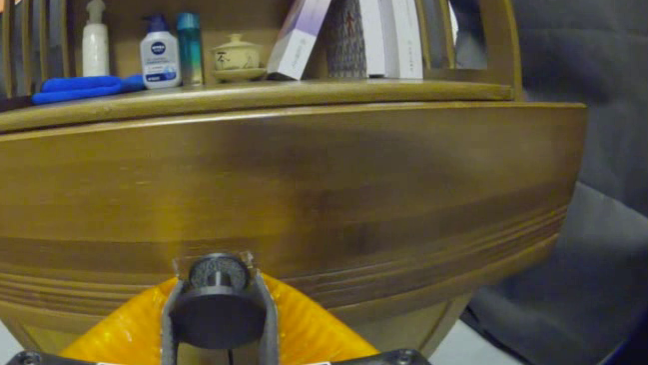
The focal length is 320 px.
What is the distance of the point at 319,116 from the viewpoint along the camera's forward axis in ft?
0.57

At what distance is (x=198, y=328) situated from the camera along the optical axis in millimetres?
97

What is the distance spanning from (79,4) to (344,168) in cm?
53.5

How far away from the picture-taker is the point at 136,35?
396 millimetres

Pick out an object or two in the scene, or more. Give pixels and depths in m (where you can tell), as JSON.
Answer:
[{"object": "blue cloth", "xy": [80, 87], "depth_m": 0.287}, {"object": "white spray bottle", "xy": [94, 40], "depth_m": 0.344}, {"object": "small lidded ceramic cup", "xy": [237, 56], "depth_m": 0.397}, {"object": "countertop", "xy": [336, 91]}, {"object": "white-and-blue bottle", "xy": [159, 54], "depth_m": 0.389}]

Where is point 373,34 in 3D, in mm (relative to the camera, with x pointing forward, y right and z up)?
(357, 74, 202)

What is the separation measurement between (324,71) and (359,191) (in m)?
0.37

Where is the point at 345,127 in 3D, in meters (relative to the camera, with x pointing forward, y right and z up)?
(0.182, 0.013, 0.035)

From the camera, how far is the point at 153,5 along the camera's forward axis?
1.268 feet

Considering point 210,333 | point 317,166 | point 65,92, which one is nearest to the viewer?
point 210,333

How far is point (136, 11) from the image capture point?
0.38 meters

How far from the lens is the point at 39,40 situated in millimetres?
275

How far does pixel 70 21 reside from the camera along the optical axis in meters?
0.33

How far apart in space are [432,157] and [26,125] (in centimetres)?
26.1

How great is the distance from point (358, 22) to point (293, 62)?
0.12 meters

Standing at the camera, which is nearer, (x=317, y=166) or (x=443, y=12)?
(x=317, y=166)

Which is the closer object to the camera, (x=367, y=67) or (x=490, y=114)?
(x=490, y=114)

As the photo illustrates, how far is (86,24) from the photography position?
1.116 ft
